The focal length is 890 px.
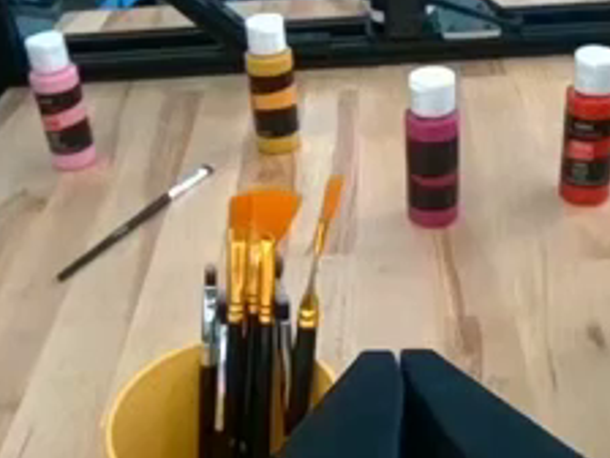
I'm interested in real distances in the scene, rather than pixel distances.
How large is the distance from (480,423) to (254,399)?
0.242 metres

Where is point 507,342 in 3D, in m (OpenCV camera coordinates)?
(0.108, 0.060, 0.468)

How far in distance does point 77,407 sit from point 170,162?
9.92 inches

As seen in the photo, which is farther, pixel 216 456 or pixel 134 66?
pixel 134 66

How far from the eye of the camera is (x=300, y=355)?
1.036ft

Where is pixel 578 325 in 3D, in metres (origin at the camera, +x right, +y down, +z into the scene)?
(0.148, 0.052, 0.473)

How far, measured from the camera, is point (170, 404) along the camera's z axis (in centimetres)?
32.9

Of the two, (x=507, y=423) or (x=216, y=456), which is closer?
(x=507, y=423)

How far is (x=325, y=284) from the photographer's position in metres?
0.526

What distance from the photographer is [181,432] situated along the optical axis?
334mm

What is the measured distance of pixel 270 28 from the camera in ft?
2.016

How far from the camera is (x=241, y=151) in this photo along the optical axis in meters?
0.671

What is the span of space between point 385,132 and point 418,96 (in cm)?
15.4

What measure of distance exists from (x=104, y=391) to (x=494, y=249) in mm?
244

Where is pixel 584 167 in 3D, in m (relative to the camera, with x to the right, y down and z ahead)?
(0.176, -0.039, 0.553)

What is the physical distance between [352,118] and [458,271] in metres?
0.214

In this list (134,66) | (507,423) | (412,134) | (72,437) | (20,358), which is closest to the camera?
(507,423)

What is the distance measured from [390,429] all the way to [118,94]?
725 millimetres

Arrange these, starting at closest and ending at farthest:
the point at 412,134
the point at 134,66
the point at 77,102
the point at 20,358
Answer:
the point at 20,358 → the point at 412,134 → the point at 77,102 → the point at 134,66

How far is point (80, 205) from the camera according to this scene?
0.626 metres

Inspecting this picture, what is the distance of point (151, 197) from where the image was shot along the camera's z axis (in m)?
0.624

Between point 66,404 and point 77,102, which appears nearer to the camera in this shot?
point 66,404

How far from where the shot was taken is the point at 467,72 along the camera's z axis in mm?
751
